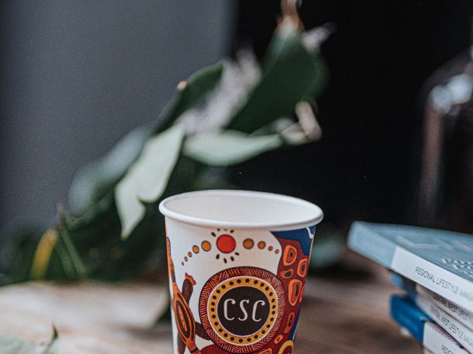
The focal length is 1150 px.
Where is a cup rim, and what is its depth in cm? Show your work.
Pixel: (237, 222)
Edge pixels: (158, 206), (322, 214)
Span in pixels = √((322 − 158)² + (214 − 206)²) = 164 px
True span ≈ 7.9 cm
Distance from the camera = focal length × true span / span in pixels = 1150 × 7.9 / 164 = 55.4 cm
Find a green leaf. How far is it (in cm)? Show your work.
Pixel: (147, 177)
Edge pixels: (121, 236), (177, 126)
Span in pixels = √((177 − 121)² + (236 − 126)²) = 123 px
True span ≈ 7.1 cm
Distance from the camera = focal length × true span / span in pixels = 1150 × 7.1 / 123 = 66.4 cm
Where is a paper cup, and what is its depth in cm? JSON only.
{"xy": [235, 296], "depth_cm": 54.6}
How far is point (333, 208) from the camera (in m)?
0.956
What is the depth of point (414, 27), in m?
0.898
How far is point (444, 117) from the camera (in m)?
0.834
